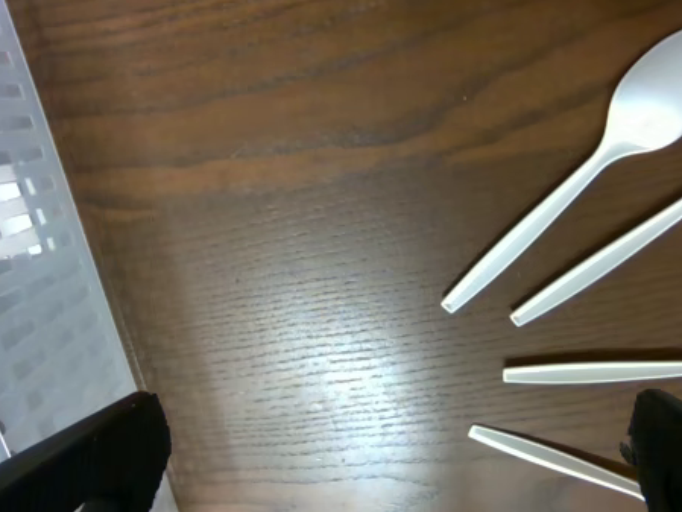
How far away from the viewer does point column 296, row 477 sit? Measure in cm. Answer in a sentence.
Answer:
From where the picture was taken, point column 296, row 477 is about 28.6 cm away.
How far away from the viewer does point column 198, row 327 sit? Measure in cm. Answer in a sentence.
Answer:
From where the picture was taken, point column 198, row 327 is about 26.5 cm away.
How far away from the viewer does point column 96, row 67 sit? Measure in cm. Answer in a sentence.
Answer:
From where the picture was taken, point column 96, row 67 is about 23.1 cm away.
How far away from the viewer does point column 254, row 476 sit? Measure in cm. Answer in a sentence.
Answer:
From where the picture was taken, point column 254, row 476 is about 29.0 cm away.
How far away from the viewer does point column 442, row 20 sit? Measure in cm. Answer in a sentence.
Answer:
From where the picture was taken, point column 442, row 20 is about 20.2 cm away.
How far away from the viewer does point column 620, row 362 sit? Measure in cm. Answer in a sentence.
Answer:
From where the picture was taken, point column 620, row 362 is about 23.4 cm away.
